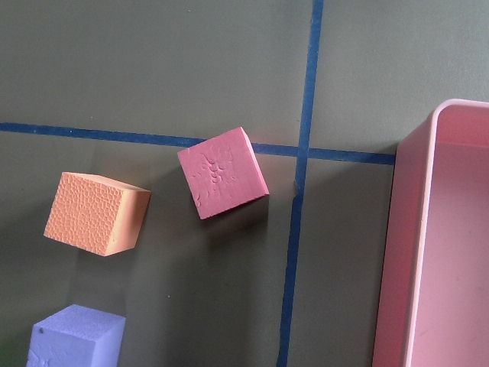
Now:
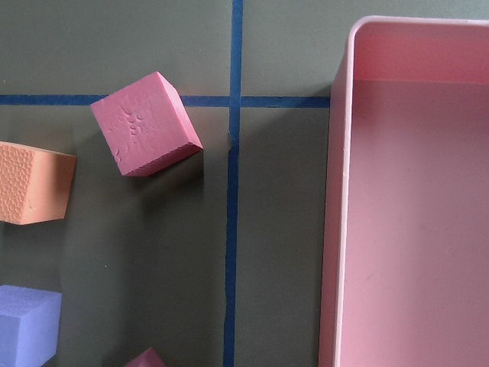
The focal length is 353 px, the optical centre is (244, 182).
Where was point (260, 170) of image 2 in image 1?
[322, 219]
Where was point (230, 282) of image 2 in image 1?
[285, 323]
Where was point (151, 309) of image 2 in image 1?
[208, 341]
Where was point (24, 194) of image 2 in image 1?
[110, 229]
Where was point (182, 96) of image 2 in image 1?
[253, 144]
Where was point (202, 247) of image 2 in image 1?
[260, 287]
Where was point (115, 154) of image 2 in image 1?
[196, 198]
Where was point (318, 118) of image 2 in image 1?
[382, 174]
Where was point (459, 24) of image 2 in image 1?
out of view
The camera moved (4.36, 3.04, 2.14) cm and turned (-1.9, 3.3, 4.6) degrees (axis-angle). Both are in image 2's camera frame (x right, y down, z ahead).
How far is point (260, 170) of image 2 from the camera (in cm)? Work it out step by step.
Same point in image 1: (322, 219)
Lens distortion: small
With the camera's turn undone = (322, 219) rotated by (1.9, -3.3, -4.6) degrees = (303, 201)
Shift in x = 303 - 260 = 43 px
Pixels from centre = 303 - 244 = 59 px
Depth = (focal length * move right - pixels from centre * move ahead) / shift = (353 * 4.36 - 59 * 2.14) / 43 = (1539.08 - 126.26) / 43 = 1412.82 / 43 = 32.9 cm
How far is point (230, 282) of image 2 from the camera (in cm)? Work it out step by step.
Same point in image 1: (285, 323)
Lens distortion: small
With the camera's turn undone = (285, 323) rotated by (1.9, -3.3, -4.6) degrees = (275, 306)
Shift in x = 275 - 230 = 45 px
Pixels from centre = 275 - 244 = 31 px
Depth = (focal length * move right - pixels from centre * move ahead) / shift = (353 * 4.36 - 31 * 2.14) / 45 = (1539.08 - 66.34) / 45 = 1472.74 / 45 = 32.7 cm
